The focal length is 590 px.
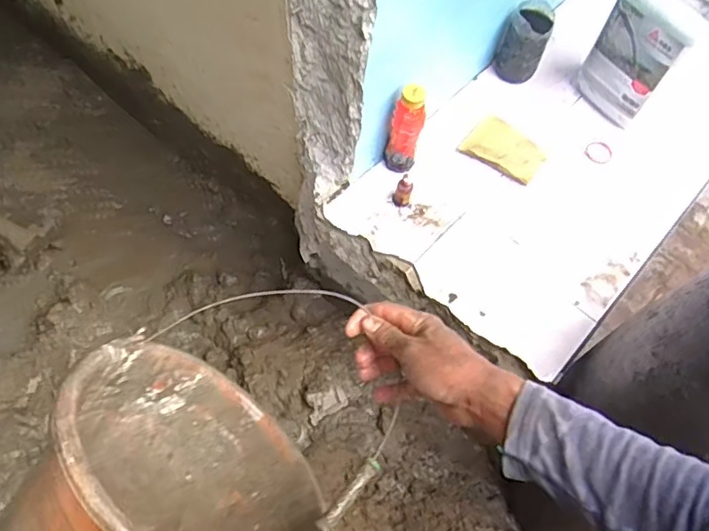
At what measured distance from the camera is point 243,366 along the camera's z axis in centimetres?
137.2

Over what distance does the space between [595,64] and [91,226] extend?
4.686 ft

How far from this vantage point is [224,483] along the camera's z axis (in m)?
0.637

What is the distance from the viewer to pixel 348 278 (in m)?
1.279

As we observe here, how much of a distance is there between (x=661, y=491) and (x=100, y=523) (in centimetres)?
37.5

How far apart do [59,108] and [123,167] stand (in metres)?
0.367

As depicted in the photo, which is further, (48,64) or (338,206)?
(48,64)

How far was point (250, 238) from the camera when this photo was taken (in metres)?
1.699

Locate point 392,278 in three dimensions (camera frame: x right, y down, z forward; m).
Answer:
(0.071, 0.024, 1.101)

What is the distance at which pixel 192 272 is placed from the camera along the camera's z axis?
5.510ft

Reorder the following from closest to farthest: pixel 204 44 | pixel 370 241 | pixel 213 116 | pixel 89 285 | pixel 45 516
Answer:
pixel 45 516, pixel 370 241, pixel 204 44, pixel 213 116, pixel 89 285

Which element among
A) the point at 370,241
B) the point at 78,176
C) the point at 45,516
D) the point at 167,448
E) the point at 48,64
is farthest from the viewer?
the point at 48,64

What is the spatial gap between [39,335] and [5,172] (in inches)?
24.45

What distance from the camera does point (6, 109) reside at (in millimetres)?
1967

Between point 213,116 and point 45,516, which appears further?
point 213,116

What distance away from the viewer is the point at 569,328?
41.46 inches

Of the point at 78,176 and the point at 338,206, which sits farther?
the point at 78,176

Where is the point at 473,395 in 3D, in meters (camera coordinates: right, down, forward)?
(0.099, 0.109, 0.489)

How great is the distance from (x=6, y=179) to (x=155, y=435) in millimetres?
1525

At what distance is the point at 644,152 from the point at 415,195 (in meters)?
0.522

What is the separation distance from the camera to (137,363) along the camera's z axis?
563mm

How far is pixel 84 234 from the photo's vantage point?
5.695ft

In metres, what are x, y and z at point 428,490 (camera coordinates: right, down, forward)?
(0.162, 0.492, 1.281)
